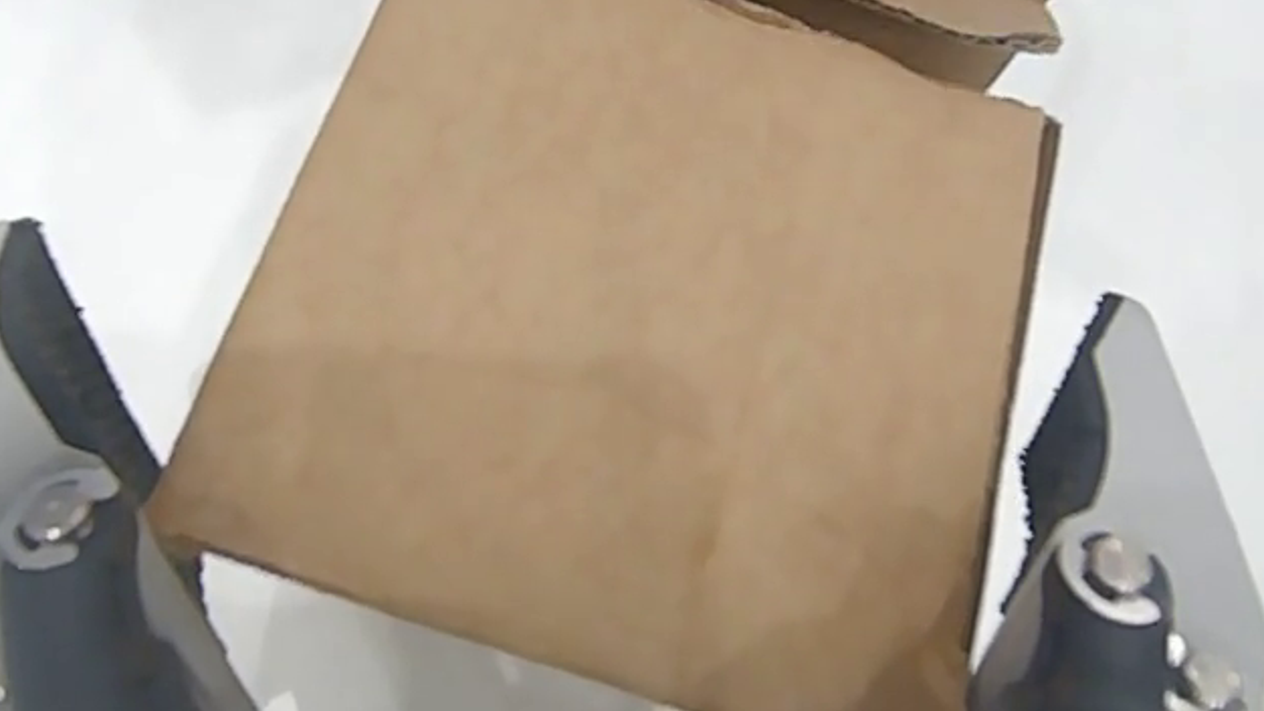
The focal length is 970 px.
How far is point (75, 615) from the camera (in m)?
0.071
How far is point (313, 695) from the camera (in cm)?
15.4
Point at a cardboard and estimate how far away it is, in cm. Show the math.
Pixel: (624, 338)
Endpoints: (309, 153), (1009, 383)
Span in the image = sqrt((1009 - 309)^2 + (383 - 153)^2) = 737 px
True span: about 7.9 cm
Distance from the camera = focal length * true span / span in the image = 970 * 7.9 / 737 = 10.4 cm
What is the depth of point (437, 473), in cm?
9.2
